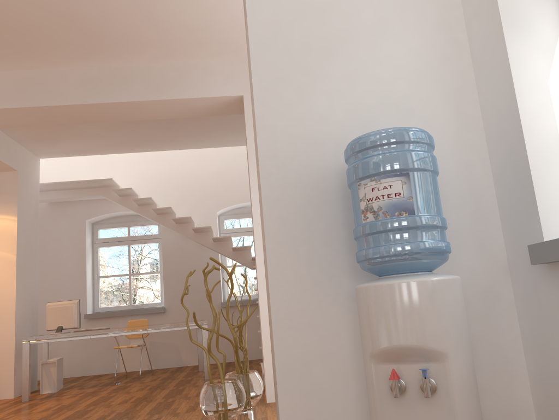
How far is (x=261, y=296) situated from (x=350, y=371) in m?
2.50

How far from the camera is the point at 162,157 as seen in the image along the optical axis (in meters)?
8.86

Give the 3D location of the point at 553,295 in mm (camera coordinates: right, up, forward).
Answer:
(1097, -340, 1940)

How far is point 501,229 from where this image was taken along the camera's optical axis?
7.51 ft

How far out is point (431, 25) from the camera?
2.48m

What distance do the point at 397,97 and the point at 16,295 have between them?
594 cm

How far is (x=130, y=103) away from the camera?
4.93m

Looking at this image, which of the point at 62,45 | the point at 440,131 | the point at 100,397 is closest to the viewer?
the point at 440,131

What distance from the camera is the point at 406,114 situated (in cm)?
238

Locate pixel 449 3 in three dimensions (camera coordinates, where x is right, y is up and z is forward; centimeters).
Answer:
(88, 107, 252)

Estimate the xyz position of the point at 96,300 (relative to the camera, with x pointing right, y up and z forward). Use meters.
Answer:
(-3.24, -1.60, 8.60)

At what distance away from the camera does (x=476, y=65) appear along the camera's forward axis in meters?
2.41

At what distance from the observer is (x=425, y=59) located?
2.44 metres

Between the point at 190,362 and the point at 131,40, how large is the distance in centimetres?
552

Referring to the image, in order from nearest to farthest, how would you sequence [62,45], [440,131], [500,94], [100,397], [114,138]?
[500,94]
[440,131]
[62,45]
[100,397]
[114,138]

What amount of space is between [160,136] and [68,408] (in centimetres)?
371

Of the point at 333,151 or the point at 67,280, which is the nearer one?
the point at 333,151

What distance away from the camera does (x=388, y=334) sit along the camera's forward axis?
5.77 ft

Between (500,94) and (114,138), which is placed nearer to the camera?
(500,94)

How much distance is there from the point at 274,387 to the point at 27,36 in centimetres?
384

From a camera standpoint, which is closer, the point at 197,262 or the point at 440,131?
the point at 440,131

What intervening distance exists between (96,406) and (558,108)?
16.2ft

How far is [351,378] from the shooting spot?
211cm
